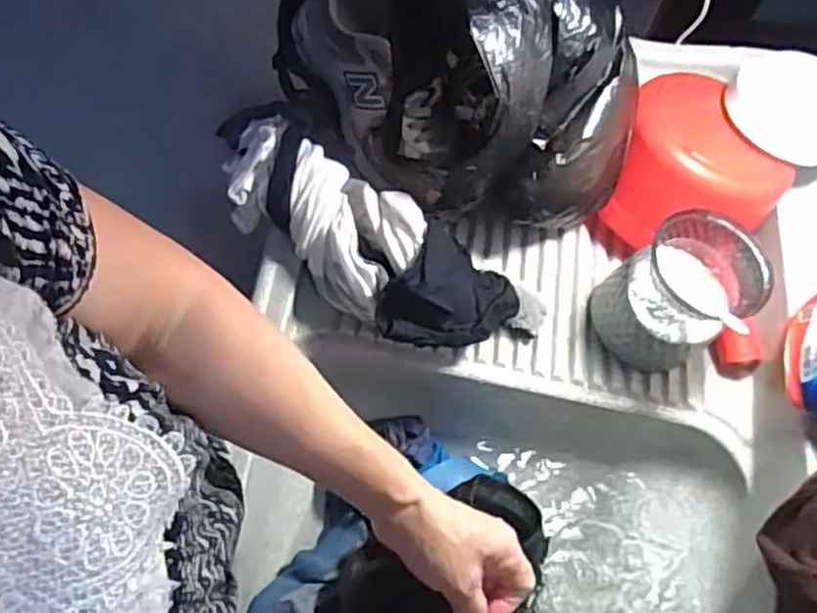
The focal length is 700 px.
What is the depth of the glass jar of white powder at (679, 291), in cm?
63.4
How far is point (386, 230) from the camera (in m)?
0.57
